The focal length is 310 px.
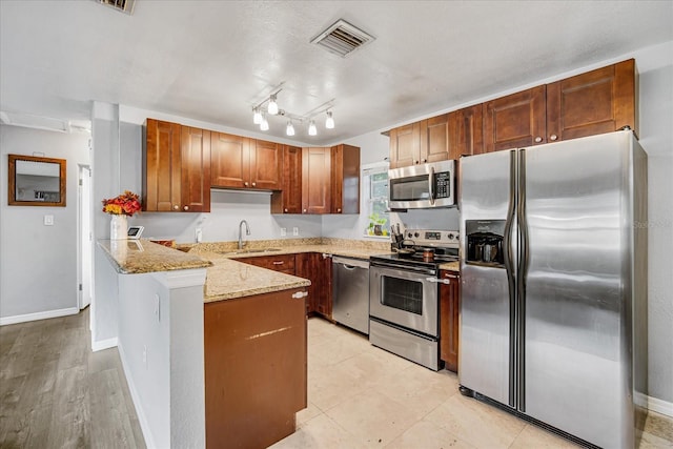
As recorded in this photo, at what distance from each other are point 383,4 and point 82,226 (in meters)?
4.88

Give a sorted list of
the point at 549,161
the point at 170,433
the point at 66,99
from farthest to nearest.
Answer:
1. the point at 66,99
2. the point at 549,161
3. the point at 170,433

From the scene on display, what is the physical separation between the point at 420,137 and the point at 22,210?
16.4 ft

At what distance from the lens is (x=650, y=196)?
2240mm

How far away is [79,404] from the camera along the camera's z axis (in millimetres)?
2289

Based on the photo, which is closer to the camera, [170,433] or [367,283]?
[170,433]

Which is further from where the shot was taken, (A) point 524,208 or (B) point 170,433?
(A) point 524,208

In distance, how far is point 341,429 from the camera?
2014 mm

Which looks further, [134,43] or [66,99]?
[66,99]

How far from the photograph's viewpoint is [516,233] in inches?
82.7

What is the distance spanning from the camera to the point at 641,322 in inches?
81.3

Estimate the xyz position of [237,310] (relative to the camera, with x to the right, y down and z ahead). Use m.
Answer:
(-0.52, 0.45, 1.63)

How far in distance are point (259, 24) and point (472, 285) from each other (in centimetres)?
231

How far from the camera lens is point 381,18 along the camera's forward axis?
6.15 ft

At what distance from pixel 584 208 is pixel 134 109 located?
4.14 m

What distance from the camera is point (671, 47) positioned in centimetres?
216

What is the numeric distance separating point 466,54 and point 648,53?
1.28 m

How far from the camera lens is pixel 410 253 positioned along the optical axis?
11.0ft

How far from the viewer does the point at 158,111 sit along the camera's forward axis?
11.6 ft

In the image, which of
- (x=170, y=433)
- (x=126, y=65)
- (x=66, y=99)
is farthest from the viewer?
(x=66, y=99)

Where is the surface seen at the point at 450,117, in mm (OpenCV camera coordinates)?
(1068, -1004, 2920)

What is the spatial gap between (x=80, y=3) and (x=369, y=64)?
1.82 metres

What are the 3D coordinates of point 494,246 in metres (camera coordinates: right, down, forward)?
(1.14, 0.16, 2.26)
